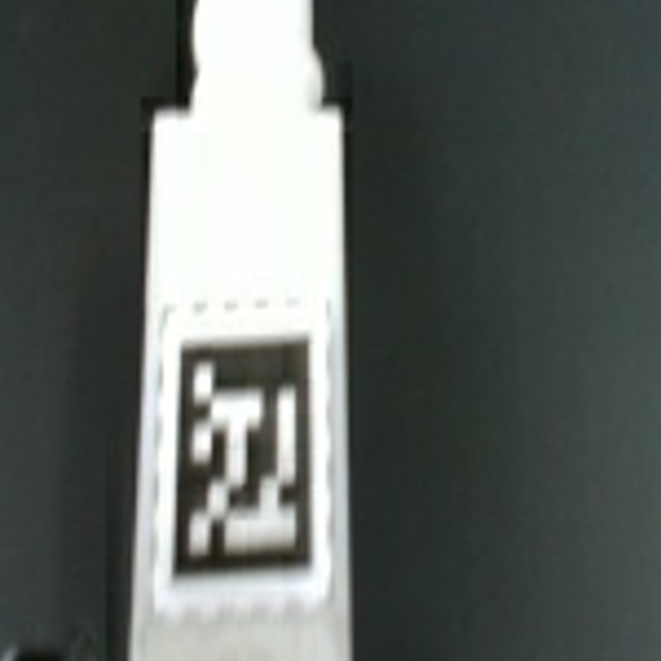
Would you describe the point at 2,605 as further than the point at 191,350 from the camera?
Yes

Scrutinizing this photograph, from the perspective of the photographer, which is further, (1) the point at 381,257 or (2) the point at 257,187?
(1) the point at 381,257

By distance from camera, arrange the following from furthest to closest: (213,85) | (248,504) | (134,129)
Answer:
(134,129) > (213,85) > (248,504)

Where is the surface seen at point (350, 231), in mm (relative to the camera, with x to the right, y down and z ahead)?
(4, -11, 139)

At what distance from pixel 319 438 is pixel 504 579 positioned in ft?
0.15

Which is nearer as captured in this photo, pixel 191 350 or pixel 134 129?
pixel 191 350

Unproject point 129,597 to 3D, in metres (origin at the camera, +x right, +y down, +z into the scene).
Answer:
(-0.036, 0.027, 0.126)

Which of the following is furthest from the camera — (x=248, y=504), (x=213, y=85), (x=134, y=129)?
(x=134, y=129)

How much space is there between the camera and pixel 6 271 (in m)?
0.14

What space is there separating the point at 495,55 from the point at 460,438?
48 millimetres

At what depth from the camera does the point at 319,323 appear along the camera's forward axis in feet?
0.33

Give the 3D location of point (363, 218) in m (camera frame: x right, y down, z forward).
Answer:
(0.007, -0.013, 0.140)

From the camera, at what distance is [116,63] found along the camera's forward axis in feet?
0.48

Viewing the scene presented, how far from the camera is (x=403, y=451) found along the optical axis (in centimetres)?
13.1

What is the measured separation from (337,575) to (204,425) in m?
0.02

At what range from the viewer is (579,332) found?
135 mm

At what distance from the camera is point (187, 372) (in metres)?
0.10

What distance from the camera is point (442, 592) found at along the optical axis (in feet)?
0.41

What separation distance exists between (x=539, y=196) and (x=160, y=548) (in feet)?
0.28

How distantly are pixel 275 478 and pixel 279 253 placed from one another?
0.02m

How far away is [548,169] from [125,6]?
90mm

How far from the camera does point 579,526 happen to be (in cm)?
12.7

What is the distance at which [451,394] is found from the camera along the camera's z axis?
0.435 feet
